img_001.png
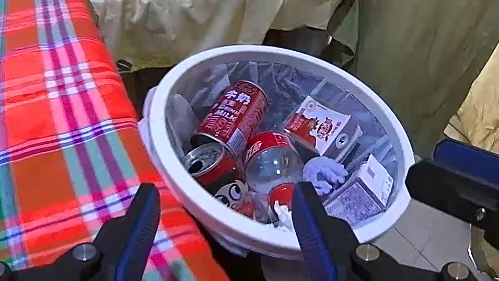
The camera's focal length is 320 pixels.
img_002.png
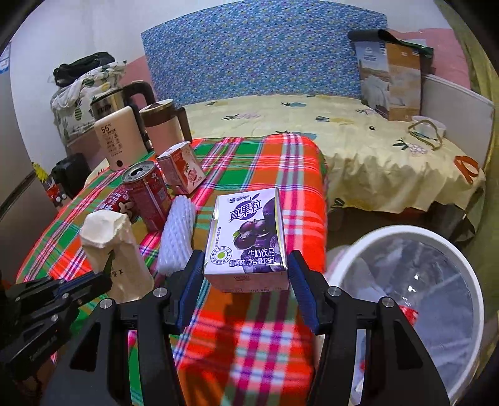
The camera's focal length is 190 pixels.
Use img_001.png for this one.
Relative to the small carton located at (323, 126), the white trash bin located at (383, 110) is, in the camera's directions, 6 centimetres right, 2 centimetres up and 1 centimetre back.
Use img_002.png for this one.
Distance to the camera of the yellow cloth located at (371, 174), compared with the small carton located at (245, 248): farther.
